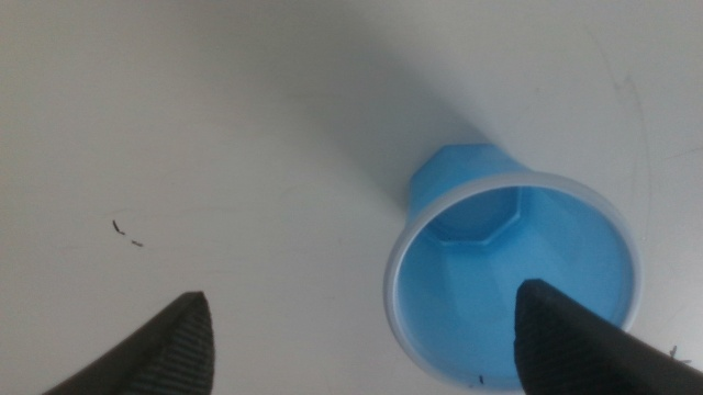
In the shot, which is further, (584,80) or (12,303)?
(12,303)

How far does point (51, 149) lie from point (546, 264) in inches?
8.05

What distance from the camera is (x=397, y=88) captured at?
0.648 ft

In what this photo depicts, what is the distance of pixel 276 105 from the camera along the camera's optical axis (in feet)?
0.66

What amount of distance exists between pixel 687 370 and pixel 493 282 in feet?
0.37

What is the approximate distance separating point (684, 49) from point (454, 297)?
130 mm

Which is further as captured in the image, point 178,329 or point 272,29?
point 272,29

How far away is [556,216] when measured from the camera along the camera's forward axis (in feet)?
0.63

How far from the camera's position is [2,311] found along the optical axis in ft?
0.77

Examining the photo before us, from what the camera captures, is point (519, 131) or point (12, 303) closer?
point (519, 131)

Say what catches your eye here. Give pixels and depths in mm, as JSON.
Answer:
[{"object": "cup", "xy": [472, 273], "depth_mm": 197}]

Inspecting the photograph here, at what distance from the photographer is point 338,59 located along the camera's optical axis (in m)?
0.20

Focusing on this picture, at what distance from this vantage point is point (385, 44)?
0.631 ft

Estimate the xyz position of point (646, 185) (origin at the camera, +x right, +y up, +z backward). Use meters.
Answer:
(0.123, 0.005, -0.208)

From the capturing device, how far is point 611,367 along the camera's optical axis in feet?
0.27

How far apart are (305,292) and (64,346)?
121 millimetres

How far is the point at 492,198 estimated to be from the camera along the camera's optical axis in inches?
8.22

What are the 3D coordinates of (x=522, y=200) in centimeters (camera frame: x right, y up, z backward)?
(7.1, -0.1, -20.7)
